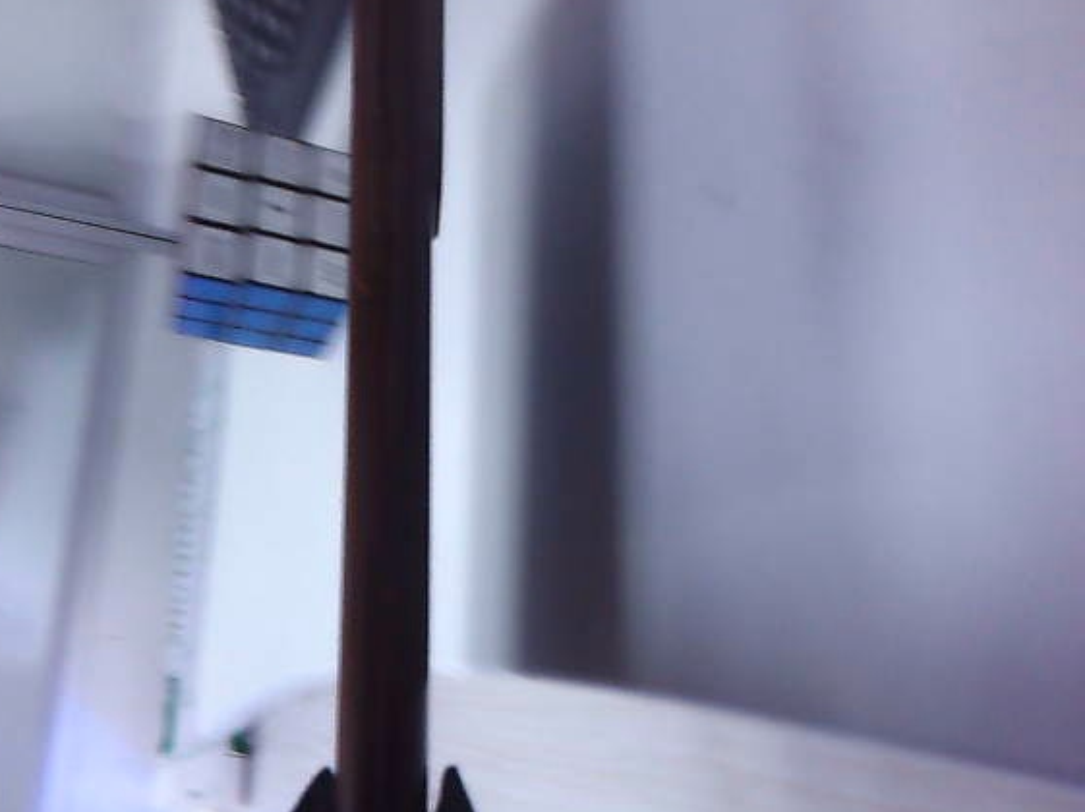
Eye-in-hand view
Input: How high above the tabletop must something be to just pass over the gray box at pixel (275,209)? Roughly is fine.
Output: 35 millimeters
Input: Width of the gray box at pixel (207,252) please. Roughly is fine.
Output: 17 millimeters
